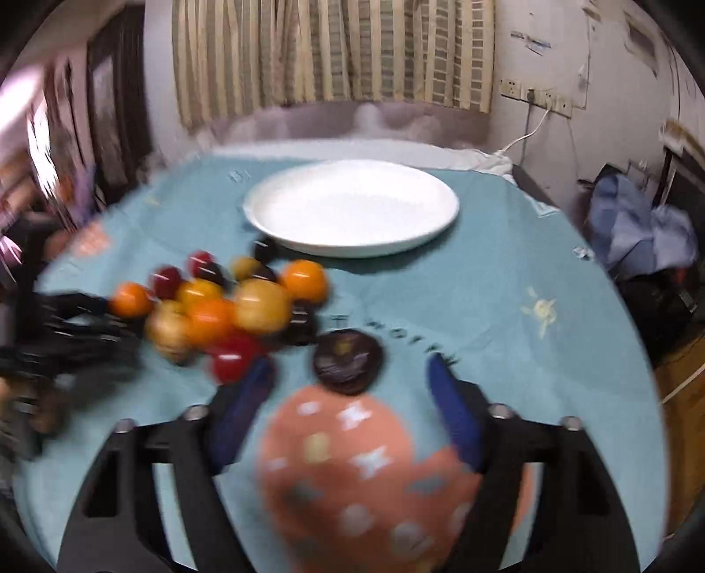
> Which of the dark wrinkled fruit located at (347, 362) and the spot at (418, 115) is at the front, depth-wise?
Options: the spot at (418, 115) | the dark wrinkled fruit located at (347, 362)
the dark wrinkled fruit located at (347, 362)
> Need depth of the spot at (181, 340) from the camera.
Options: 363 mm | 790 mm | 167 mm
167 mm
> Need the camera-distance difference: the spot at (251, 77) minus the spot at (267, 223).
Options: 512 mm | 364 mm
512 mm
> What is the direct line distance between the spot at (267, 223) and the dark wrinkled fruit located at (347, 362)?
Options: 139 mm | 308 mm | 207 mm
207 mm
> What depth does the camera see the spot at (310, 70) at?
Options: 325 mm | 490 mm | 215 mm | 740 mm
740 mm
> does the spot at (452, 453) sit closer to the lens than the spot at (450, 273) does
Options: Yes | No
Yes
